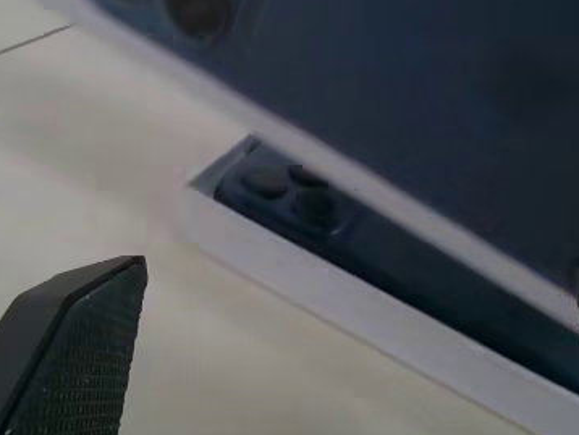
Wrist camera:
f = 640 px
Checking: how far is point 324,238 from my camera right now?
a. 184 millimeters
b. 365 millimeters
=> a. 184 millimeters
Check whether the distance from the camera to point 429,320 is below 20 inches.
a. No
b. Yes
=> b. Yes
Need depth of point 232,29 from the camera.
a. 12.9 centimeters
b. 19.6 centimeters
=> a. 12.9 centimeters
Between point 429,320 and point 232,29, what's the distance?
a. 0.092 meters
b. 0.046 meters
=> a. 0.092 meters
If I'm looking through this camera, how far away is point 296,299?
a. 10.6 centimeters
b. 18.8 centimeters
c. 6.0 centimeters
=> b. 18.8 centimeters
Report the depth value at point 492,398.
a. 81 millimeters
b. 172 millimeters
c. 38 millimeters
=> b. 172 millimeters
